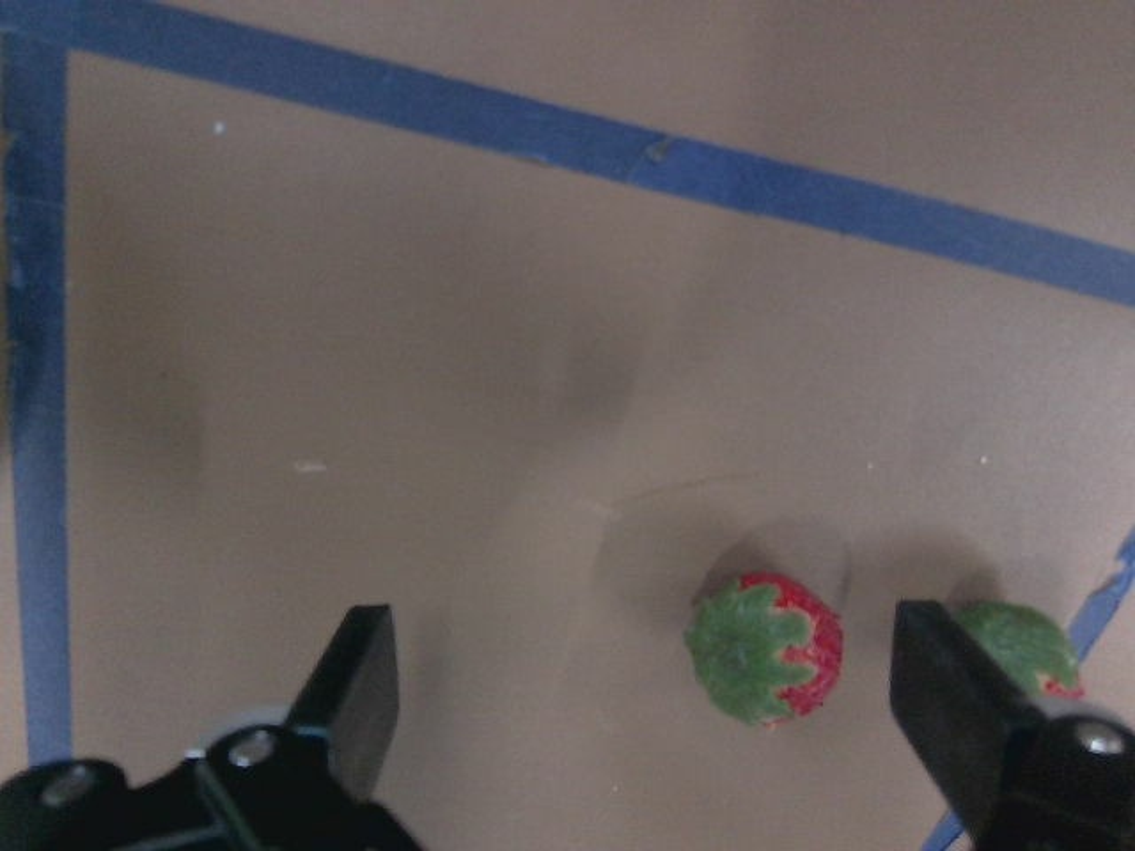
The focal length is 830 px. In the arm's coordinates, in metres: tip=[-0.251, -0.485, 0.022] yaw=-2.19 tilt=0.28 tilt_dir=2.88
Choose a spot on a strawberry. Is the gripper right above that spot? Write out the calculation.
Strawberry: pixel (763, 639)
Where the gripper would land: (624, 549)
Gap right in the picture ≈ 0.024 m
Gap up in the picture ≈ -0.006 m
Picture right, in the arm's axes = (cos(yaw), sin(yaw)) = (cos(-2.19), sin(-2.19)) = (-0.580, -0.814)
Picture up, in the arm's axes = (-sin(yaw), cos(yaw)) = (0.814, -0.580)
Move = gap right * picture right + gap up * picture up = 0.024 * (-0.580, -0.814) + (-0.006) * (0.814, -0.580) = (-0.019, -0.016) m
New position = tip + move = (-0.251, -0.485) + (-0.019, -0.016) = (-0.270, -0.501) m
Length of the move = sqrt((-0.019)^2 + (-0.016)^2) = 0.025 m
Lined up (within 0.02 m)? 0.025 >= 0.02, so no
